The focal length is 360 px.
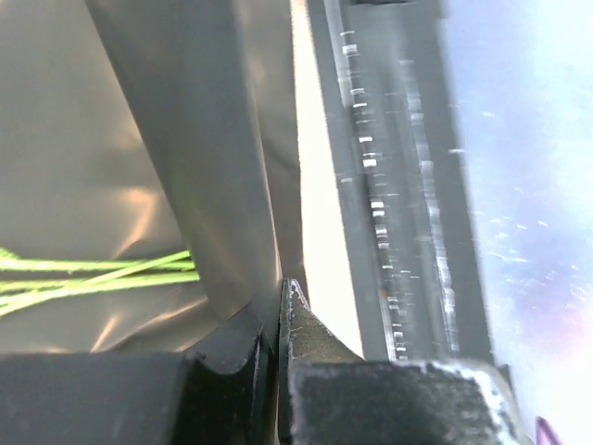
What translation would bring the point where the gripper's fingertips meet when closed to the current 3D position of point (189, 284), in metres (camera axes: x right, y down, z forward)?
(-0.083, 0.023, 0.144)

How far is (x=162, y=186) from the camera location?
11.59 inches

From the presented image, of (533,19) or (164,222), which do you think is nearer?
(164,222)

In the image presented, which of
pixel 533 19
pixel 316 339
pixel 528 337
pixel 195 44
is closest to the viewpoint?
pixel 316 339

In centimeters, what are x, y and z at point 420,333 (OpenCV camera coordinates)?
(11.7, 10.7, 35.9)

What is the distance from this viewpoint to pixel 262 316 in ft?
0.327

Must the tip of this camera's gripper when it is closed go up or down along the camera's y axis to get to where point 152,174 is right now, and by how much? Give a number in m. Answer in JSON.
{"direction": "up", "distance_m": 0.066}

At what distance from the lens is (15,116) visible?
266mm

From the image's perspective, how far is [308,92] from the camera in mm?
342

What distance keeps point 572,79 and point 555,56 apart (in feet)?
0.116

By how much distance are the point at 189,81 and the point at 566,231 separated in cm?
44.1

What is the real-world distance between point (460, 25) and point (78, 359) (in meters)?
0.471

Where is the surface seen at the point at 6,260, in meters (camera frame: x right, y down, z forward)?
(-0.207, 0.025, 0.249)

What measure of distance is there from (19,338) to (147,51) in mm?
234

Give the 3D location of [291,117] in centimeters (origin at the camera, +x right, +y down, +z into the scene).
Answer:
(-1.0, -9.9, 33.2)

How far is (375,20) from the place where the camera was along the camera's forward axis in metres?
0.364

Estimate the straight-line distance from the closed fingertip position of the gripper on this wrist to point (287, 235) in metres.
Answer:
0.176

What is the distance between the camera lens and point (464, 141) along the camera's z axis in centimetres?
38.6

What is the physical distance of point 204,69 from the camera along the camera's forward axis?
294 millimetres

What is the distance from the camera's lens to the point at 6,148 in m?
0.263

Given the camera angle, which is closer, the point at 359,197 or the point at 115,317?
the point at 115,317

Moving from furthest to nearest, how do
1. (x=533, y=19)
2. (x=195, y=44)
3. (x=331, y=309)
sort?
(x=533, y=19), (x=331, y=309), (x=195, y=44)

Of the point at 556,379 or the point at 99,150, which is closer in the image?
the point at 99,150

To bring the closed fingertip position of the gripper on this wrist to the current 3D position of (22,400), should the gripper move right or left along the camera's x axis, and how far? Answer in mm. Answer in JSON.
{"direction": "left", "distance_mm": 16}

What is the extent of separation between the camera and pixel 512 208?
401mm

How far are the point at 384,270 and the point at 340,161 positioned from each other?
0.374 feet

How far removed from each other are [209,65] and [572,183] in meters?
0.428
